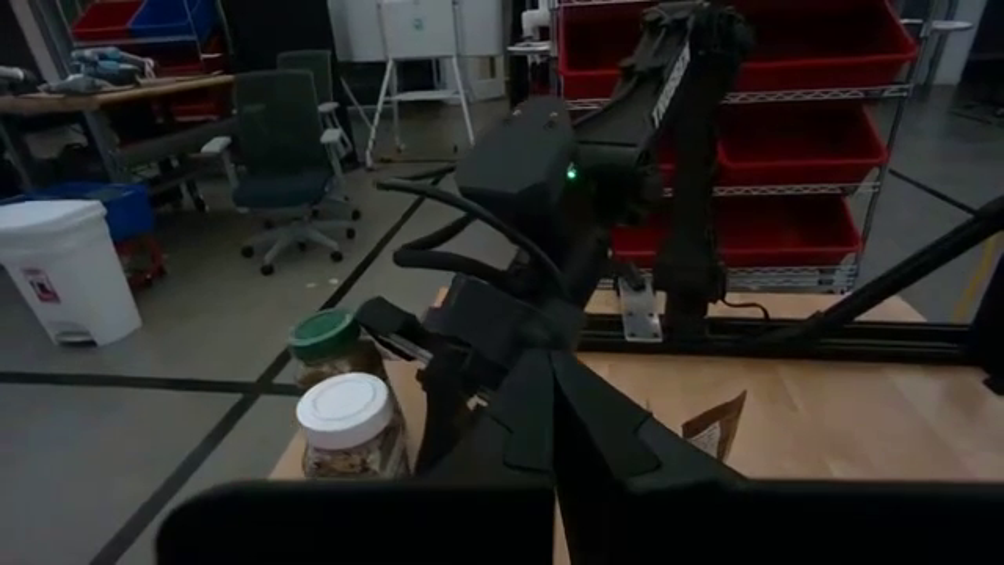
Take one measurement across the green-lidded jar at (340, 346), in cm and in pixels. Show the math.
Real size ≈ 4.8 cm
Opposite edges: (291, 351), (372, 343)
Size in pixels = √((372 − 291)² + (351 − 343)²) = 81 px
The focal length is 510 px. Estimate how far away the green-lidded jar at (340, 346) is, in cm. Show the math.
Distance from the camera = focal length × real size ÷ size in pixels = 510 × 4.8 ÷ 81 = 30.2 cm
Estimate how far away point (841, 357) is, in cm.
66.1
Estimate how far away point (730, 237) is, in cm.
203.3
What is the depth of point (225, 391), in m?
1.944
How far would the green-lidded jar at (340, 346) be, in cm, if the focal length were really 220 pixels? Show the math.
Distance from the camera = focal length × real size ÷ size in pixels = 220 × 4.8 ÷ 81 = 13.0 cm
